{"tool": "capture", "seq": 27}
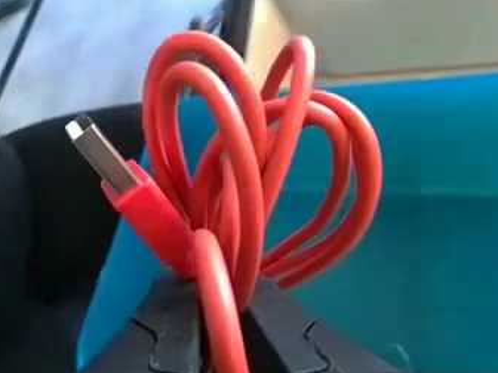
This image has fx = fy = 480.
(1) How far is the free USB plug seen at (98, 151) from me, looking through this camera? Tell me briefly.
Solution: Close to 3.4 in.
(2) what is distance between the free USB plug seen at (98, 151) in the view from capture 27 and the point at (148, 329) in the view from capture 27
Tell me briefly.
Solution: About 1.4 in apart.
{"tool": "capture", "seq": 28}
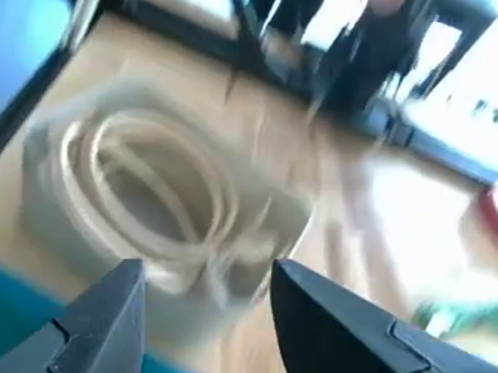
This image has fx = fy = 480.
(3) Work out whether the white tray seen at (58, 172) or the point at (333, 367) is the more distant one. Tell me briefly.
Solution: The more distant is the white tray seen at (58, 172).
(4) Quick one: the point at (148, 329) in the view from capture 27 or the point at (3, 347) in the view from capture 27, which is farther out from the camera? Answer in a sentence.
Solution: That would be the point at (3, 347) in the view from capture 27.
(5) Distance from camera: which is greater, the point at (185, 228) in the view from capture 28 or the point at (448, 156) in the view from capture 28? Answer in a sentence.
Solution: The point at (448, 156) in the view from capture 28 is deeper.
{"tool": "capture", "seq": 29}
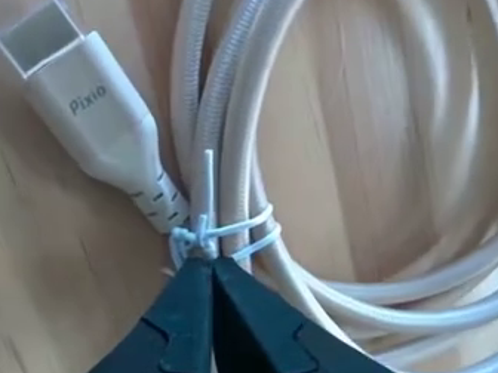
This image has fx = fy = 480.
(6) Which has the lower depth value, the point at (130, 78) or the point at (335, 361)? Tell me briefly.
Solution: The point at (335, 361) is closer.
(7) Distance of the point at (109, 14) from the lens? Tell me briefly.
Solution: Its depth is about 4.1 in.
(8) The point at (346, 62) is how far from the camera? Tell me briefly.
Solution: The camera is 5.4 in from the point at (346, 62).
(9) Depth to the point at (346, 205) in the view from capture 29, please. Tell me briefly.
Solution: 5.7 in, roughly.
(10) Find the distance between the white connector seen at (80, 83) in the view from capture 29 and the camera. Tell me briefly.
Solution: Its depth is about 3.7 in.
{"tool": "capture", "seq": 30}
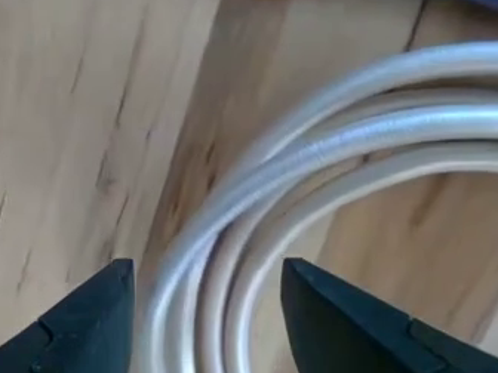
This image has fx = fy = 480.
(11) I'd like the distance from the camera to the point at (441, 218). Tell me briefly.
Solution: About 4.9 in.
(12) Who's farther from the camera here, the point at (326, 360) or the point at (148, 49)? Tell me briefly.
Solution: The point at (148, 49) is more distant.
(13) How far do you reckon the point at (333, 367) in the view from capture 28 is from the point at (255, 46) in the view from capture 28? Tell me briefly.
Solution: Around 23.9 in, point to point.
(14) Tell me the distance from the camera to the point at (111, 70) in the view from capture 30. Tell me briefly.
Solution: It's roughly 4.8 in from the lens.
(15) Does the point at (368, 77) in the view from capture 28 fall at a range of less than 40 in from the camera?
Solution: yes
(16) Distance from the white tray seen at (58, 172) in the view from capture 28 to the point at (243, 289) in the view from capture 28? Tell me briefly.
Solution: They're about 5.6 in apart.
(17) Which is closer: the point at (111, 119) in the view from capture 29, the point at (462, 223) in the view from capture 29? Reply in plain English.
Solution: Going with the point at (111, 119) in the view from capture 29.
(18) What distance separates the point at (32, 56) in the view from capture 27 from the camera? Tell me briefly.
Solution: 74.6 in from the camera.
